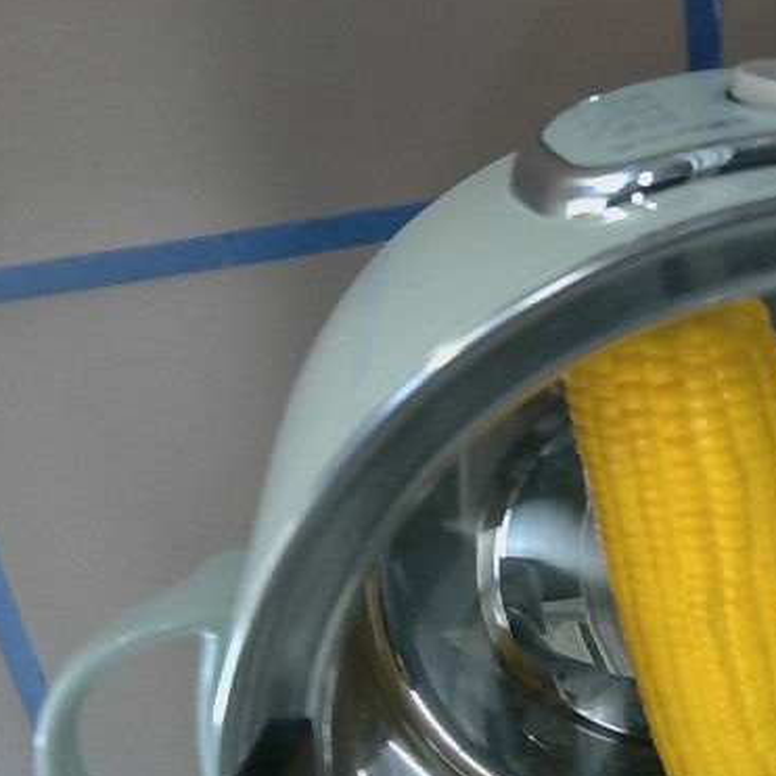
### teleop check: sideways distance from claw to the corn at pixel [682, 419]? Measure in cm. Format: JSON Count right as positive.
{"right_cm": 1.9}

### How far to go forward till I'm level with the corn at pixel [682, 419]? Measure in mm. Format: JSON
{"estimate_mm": 43}

